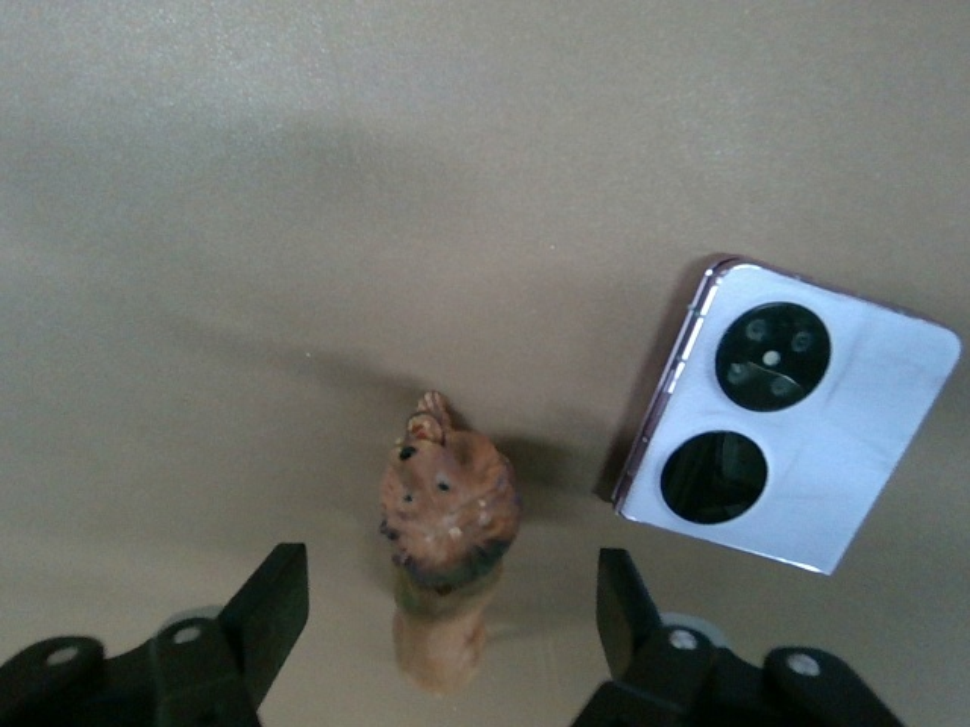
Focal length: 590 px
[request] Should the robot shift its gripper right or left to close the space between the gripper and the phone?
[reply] Right.
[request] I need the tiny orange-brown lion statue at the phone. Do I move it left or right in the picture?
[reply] Right.
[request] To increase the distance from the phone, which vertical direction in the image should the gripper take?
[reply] Down.
